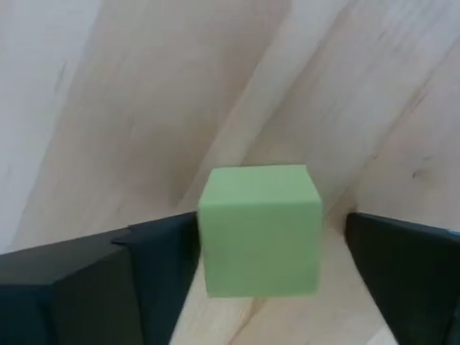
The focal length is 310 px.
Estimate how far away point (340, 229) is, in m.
0.105
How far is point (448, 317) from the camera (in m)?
0.067
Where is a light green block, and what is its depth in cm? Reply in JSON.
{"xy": [260, 228], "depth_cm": 7.7}
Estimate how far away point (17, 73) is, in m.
0.093
